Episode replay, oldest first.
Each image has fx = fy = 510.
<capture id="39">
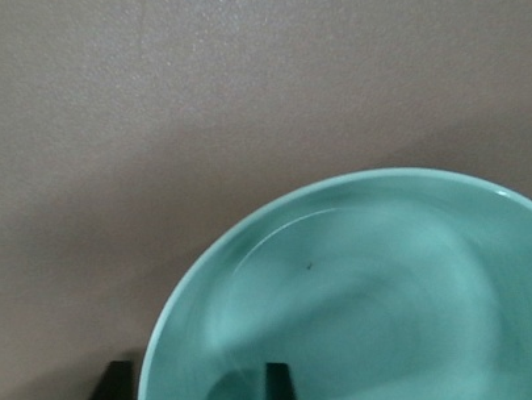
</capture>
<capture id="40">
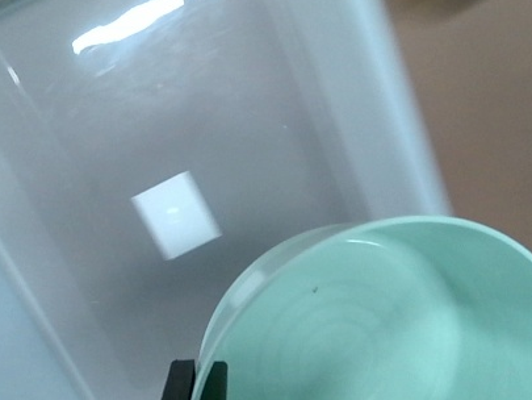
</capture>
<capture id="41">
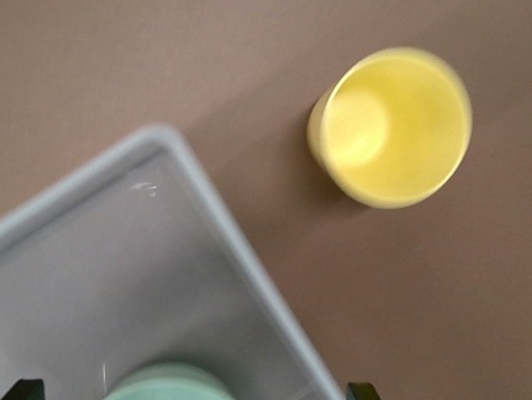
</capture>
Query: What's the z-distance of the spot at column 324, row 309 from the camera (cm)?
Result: 35.7 cm
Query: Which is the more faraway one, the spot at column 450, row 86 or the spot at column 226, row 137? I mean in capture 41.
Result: The spot at column 226, row 137
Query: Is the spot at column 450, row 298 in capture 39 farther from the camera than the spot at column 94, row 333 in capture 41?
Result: No
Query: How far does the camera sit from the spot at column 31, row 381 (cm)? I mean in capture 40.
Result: 28.4 cm
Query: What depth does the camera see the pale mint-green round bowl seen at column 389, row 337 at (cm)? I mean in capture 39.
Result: 16.8 cm
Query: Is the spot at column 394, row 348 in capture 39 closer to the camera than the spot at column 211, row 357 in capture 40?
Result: No
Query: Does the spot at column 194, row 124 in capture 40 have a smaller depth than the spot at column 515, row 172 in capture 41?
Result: Yes
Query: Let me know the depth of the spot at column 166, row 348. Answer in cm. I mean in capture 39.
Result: 12.4 cm
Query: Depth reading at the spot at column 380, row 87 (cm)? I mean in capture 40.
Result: 30.7 cm
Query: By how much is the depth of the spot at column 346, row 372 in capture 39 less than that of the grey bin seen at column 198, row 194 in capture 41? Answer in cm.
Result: 16.4 cm
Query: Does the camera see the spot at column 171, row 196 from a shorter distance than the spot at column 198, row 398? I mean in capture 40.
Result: No
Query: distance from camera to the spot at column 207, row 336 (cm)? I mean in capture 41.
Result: 34.8 cm
